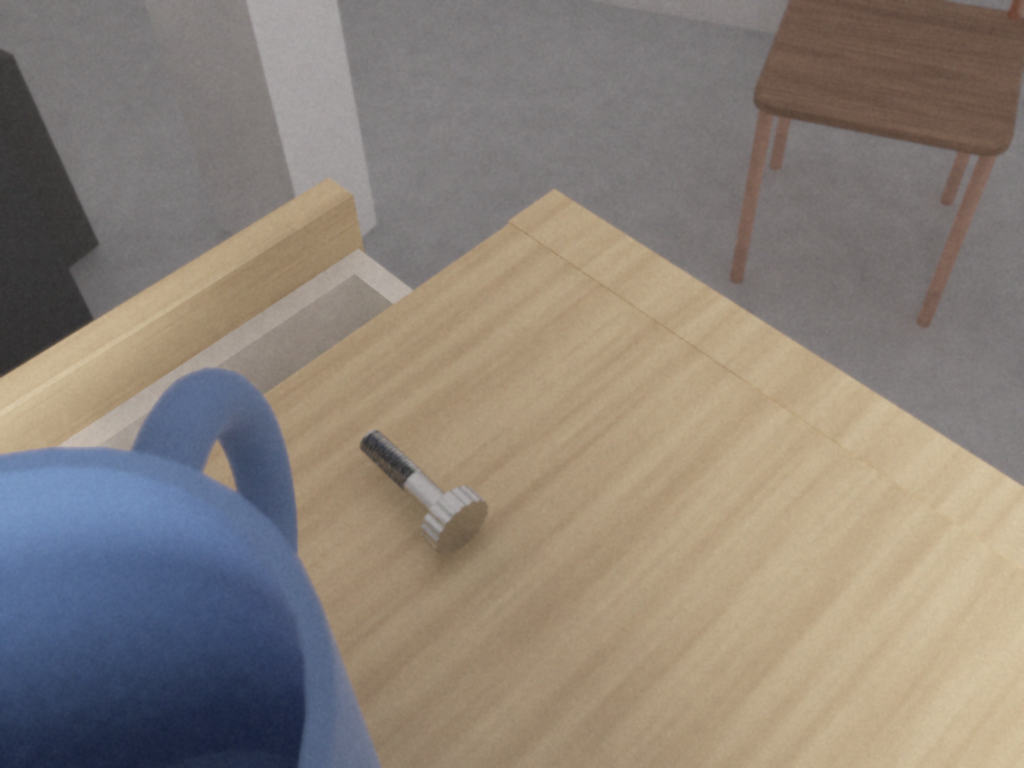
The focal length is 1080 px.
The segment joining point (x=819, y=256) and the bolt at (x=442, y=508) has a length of 220 centimetres.
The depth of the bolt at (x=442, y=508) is 22 centimetres.
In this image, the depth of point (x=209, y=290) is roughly 31 centimetres.
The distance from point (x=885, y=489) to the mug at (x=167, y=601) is 15 centimetres.
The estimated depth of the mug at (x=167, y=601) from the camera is 15 centimetres.
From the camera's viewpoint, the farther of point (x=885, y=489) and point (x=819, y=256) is point (x=819, y=256).
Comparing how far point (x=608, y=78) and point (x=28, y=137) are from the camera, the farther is point (x=608, y=78).
